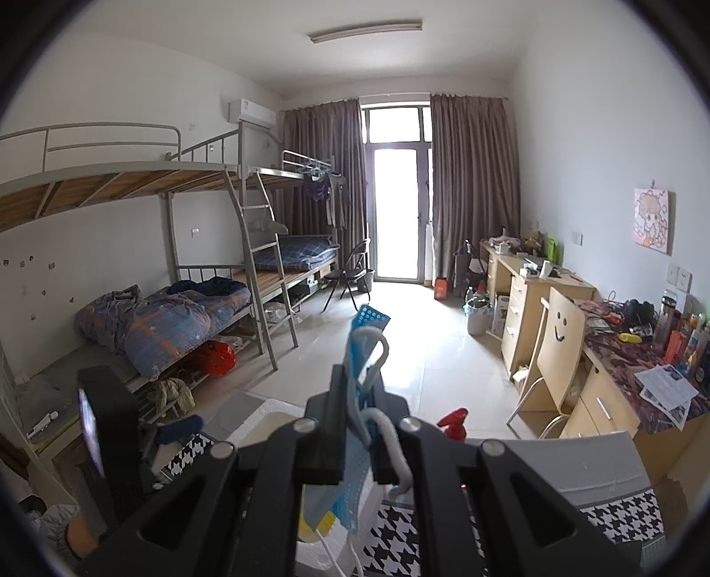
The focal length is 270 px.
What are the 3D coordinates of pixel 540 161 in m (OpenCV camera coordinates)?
(1.910, -1.452, 2.044)

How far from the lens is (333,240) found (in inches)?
142.67

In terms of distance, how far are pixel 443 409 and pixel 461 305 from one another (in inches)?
70.73

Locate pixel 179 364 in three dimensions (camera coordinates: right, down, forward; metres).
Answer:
(-1.257, 0.442, 1.610)

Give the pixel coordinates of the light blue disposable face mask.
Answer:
(362,355)

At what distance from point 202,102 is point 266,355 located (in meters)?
2.777

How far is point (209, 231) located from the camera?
258.6 centimetres

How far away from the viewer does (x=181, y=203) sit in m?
2.139

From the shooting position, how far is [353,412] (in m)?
0.084

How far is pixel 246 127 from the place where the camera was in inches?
109.15

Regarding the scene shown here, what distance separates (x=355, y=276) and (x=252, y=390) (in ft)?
5.712

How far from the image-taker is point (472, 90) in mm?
2567

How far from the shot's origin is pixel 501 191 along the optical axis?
2956 millimetres

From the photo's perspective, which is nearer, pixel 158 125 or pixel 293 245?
pixel 158 125

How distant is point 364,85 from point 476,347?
3.643 meters

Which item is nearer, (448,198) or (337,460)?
(337,460)

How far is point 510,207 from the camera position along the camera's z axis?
116.28 inches

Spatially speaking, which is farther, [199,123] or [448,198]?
[448,198]
